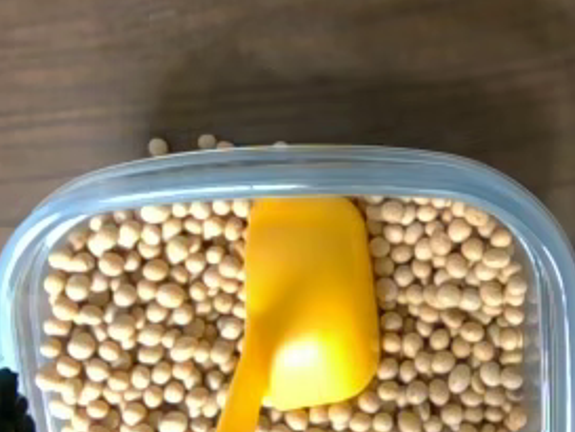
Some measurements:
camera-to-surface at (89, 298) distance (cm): 20.2
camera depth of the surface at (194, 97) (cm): 24.5
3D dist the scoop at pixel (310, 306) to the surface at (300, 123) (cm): 8.2
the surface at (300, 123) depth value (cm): 24.1
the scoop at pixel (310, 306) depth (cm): 18.3
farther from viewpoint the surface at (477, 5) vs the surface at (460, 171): surface at (477, 5)
